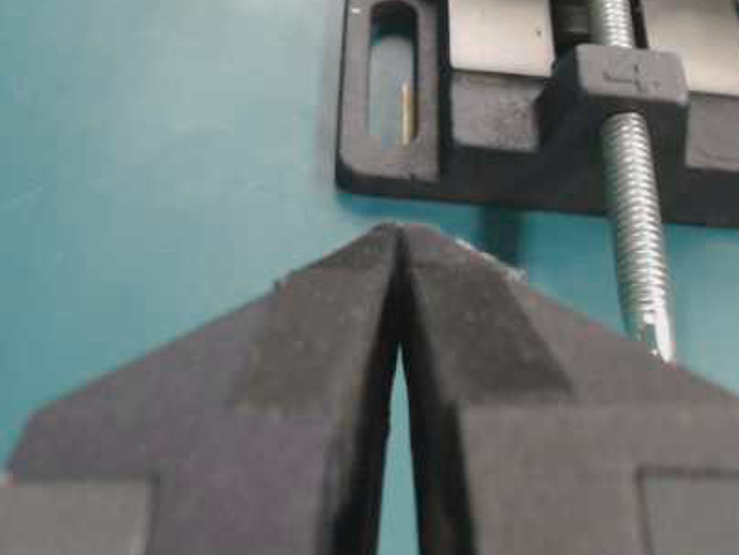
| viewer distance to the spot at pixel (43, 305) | 33.2 cm |
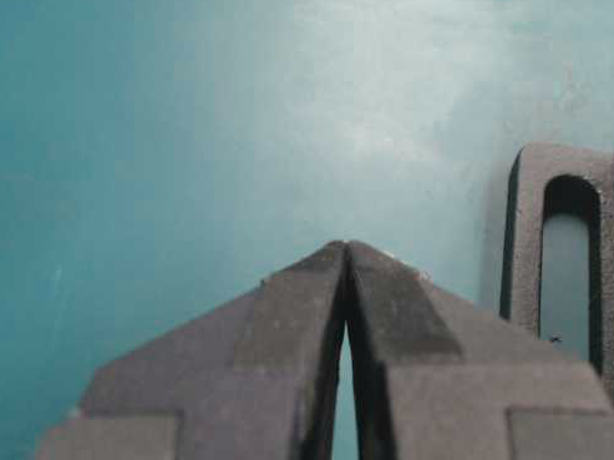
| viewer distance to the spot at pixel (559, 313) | 22.7 cm |
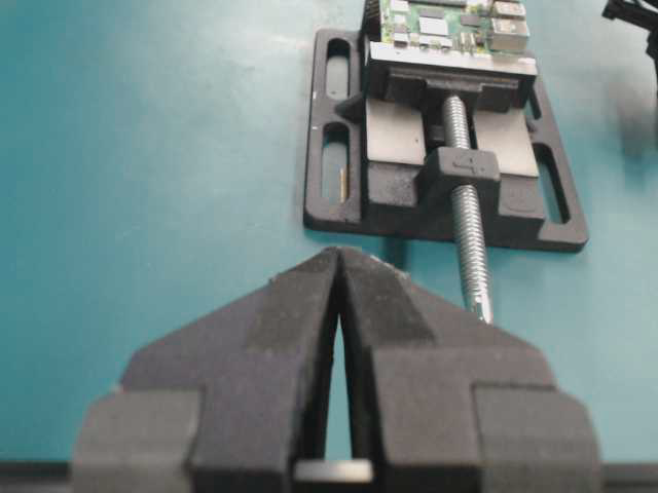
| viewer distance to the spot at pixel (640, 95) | 49.4 cm |
